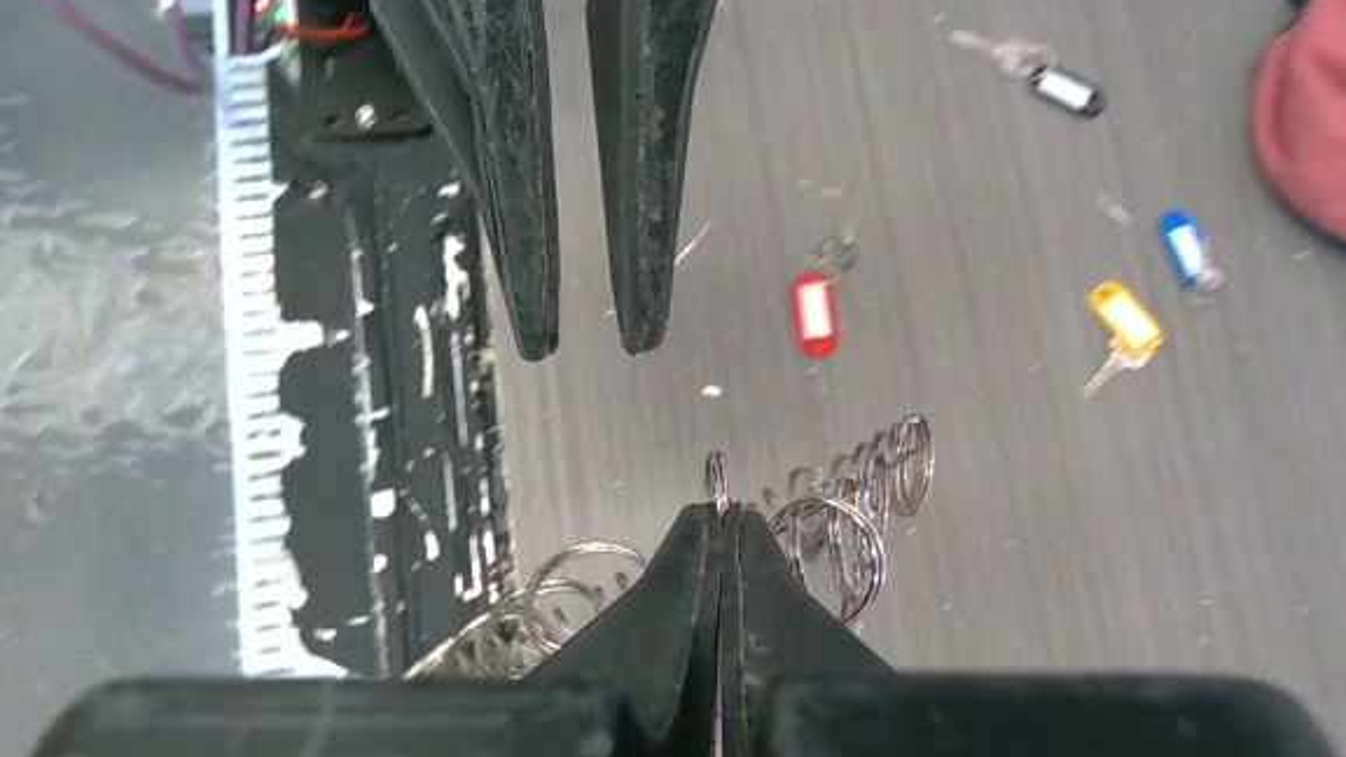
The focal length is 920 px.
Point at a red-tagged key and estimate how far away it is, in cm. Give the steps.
Location: (819, 321)
Edges: (812, 271), (820, 357)
Size in pixels = sqrt((820 - 812)^2 + (357 - 271)^2) = 86 px
Real size ≈ 5.0 cm
Distance = focal length * real size / size in pixels = 920 * 5.0 / 86 = 53.5 cm
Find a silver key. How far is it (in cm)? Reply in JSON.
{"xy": [1118, 358], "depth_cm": 53.5}
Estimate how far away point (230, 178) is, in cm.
49.8
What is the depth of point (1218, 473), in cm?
53.0
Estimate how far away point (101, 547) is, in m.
0.457
